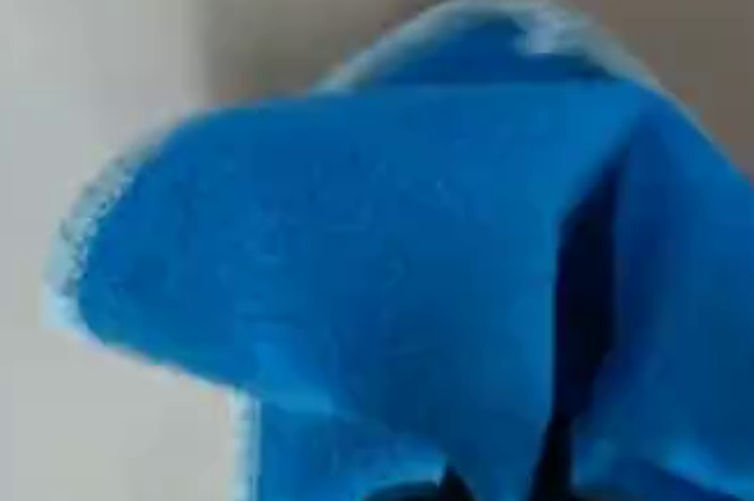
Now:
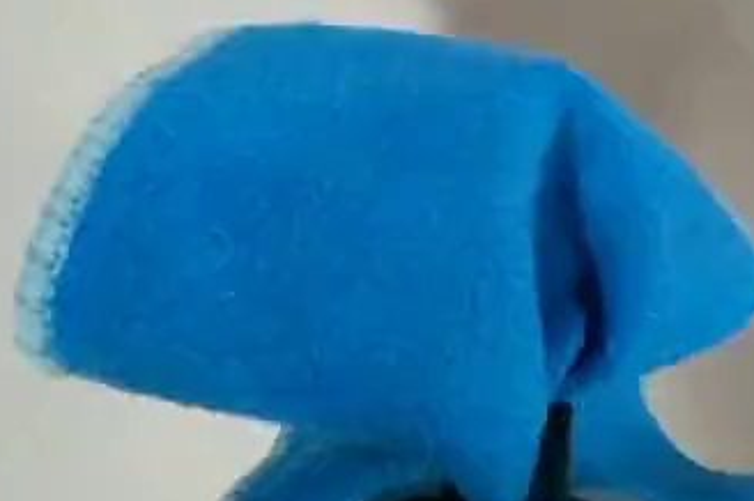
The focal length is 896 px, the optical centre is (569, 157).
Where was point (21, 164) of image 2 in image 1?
out of view
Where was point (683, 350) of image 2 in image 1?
moved
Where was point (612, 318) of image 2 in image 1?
moved
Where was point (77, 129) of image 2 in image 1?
out of view
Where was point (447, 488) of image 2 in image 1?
on the gripper
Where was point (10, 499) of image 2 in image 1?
out of view
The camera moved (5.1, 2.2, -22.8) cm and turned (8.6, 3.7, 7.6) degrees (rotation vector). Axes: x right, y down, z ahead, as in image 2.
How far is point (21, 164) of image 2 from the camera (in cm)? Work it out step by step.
Same point in image 1: out of view, so can't triangulate
Estimated depth ≈ 36.5 cm
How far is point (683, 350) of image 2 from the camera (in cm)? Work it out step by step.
Same point in image 1: it moved, so can't triangulate
Estimated depth ≈ 16.2 cm
